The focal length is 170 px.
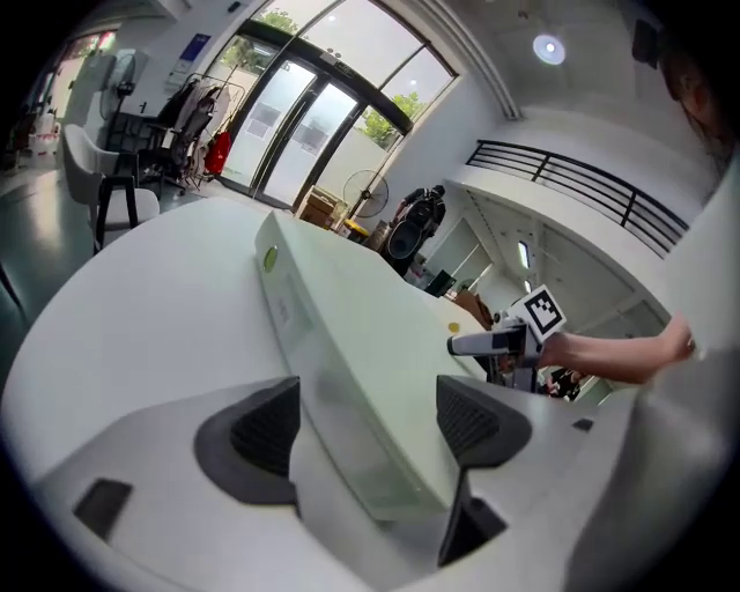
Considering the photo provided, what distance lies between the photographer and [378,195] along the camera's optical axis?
9.723 ft

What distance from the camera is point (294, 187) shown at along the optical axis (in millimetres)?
2645

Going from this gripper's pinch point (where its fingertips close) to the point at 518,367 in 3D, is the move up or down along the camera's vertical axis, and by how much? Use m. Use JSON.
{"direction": "down", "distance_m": 0.047}

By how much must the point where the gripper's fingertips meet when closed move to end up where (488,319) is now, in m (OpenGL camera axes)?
(0.515, -0.069, -0.569)

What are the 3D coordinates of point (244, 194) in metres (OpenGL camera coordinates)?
(-2.106, 1.635, -2.301)

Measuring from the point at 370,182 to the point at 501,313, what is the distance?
343.2cm

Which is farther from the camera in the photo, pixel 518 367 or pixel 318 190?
pixel 318 190

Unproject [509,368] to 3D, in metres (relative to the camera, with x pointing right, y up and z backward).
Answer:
(0.196, -0.108, -0.195)

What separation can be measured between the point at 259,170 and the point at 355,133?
5.681ft

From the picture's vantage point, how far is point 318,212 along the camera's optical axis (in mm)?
2328

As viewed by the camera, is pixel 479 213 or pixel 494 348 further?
pixel 479 213

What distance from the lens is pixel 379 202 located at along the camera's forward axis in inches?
120.40

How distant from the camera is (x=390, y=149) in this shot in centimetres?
271.6

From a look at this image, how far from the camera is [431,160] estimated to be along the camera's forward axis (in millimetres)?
2813

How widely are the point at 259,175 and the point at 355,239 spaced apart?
1.982 meters

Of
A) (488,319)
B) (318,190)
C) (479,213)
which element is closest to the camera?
(488,319)

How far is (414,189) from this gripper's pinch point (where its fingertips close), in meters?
3.774

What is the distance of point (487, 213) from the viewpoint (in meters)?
3.632

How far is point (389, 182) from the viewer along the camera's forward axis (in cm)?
288.7

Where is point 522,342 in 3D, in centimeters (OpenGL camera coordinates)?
(20.0, -6.7, -18.1)

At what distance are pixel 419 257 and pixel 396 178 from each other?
1995 mm

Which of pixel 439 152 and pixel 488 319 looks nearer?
pixel 488 319

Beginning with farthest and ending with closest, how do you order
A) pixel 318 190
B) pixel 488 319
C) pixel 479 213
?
pixel 479 213 → pixel 318 190 → pixel 488 319

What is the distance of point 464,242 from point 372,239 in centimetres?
315.1

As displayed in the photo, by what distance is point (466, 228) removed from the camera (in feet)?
14.067

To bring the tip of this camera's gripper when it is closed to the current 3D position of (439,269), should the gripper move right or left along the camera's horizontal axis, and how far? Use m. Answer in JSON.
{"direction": "right", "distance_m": 2.078}

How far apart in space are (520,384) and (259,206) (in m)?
3.313
